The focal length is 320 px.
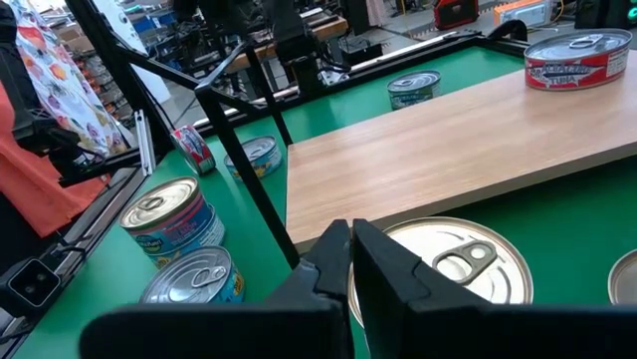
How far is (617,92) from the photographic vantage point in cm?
32.2

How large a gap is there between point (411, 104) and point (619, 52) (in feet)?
0.790

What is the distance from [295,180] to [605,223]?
279mm

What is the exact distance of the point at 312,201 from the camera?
0.331 m

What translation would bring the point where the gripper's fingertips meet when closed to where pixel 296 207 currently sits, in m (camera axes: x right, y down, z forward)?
(-0.032, 0.011, 0.220)

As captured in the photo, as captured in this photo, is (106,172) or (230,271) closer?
(230,271)

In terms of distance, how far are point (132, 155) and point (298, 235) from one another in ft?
2.352

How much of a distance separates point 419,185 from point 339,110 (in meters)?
0.386

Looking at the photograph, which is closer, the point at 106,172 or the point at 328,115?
the point at 328,115

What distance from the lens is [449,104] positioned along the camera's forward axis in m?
0.424

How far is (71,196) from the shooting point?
114.20 inches

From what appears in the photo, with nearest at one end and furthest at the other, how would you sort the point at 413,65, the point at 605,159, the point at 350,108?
the point at 605,159, the point at 350,108, the point at 413,65

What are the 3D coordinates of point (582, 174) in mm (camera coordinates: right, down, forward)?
(241, -4, 290)

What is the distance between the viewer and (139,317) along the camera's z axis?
1.35 inches

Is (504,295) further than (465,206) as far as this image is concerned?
No

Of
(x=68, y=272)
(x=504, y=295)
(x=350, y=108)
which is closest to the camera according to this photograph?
(x=504, y=295)

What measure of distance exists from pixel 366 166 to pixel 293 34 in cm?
41.3

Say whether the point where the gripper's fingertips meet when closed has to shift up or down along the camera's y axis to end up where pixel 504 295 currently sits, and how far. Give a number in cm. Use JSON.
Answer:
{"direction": "down", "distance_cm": 3.6}

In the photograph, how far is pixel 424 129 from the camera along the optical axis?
38.7cm

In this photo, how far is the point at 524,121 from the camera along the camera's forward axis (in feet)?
1.090

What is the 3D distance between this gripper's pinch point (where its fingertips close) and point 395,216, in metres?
0.175

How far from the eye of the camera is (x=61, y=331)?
1.143ft

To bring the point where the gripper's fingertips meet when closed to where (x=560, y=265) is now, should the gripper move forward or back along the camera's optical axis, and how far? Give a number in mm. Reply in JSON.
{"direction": "forward", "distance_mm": 107}

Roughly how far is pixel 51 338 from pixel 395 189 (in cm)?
39.5

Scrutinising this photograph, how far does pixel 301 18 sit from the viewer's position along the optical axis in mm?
640

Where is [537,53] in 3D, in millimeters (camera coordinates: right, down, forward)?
(262, -148, 379)

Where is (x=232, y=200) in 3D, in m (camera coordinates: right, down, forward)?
(-0.124, 0.032, 0.474)
